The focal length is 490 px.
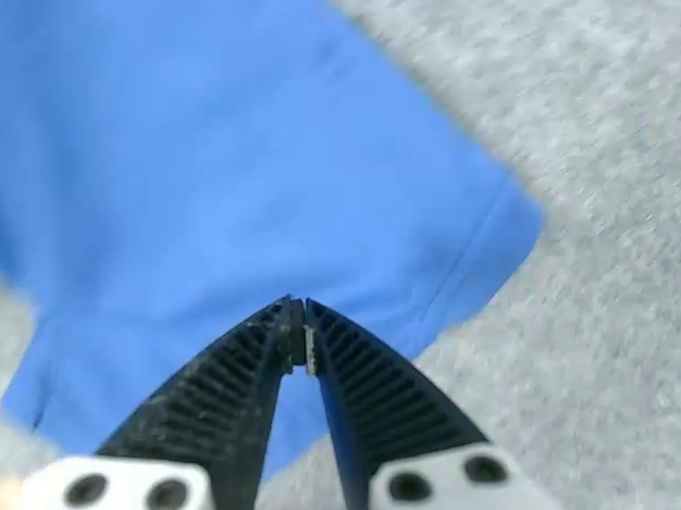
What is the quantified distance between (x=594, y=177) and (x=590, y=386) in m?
0.103

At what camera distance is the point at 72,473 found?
75 millimetres

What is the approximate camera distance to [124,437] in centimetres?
8.6

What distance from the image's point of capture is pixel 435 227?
21.3 centimetres

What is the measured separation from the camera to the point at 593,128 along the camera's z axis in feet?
0.666

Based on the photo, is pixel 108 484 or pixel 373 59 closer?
pixel 108 484

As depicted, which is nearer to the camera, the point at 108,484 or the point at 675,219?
the point at 108,484

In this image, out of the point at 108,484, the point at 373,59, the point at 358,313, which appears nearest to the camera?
the point at 108,484

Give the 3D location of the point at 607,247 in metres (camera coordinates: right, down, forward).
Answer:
(0.118, -0.003, 0.221)

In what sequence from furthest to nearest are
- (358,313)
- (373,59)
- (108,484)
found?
(358,313), (373,59), (108,484)

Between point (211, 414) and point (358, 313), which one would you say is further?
point (358, 313)

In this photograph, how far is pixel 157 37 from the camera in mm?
183

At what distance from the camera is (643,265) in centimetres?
22.5

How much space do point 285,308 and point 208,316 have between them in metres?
0.100

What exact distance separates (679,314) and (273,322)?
210mm

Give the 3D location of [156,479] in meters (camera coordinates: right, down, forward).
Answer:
(-0.027, 0.033, 0.073)

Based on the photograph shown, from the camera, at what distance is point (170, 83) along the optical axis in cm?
18.8

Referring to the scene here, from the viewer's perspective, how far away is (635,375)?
0.244m

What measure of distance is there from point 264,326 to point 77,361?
0.143 m

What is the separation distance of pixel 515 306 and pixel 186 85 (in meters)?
0.169

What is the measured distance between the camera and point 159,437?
0.085 metres

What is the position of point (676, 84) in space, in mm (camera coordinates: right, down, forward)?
(135, -69, 199)

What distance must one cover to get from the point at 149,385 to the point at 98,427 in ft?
0.109
